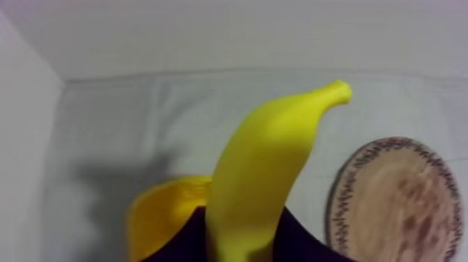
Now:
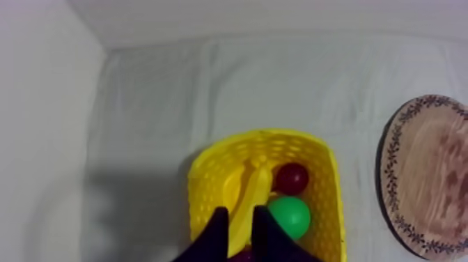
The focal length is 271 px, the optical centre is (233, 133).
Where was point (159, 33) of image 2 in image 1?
[115, 67]
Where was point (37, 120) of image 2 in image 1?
out of view
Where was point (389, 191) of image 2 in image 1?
[338, 239]
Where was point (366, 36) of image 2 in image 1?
[326, 74]
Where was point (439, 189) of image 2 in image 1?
[394, 235]
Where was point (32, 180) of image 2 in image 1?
out of view
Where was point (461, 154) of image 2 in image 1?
[422, 198]
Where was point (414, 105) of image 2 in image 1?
[371, 149]
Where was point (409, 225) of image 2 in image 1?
out of view
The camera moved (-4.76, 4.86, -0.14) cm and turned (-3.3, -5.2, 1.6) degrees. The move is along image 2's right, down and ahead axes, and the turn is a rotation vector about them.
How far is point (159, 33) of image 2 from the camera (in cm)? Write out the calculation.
Match in image 1: (115, 67)
Lens distortion: too large to triangulate
Depth ≈ 51.1 cm
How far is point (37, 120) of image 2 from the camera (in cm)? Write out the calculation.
Match in image 1: out of view, so can't triangulate
Depth ≈ 33.5 cm
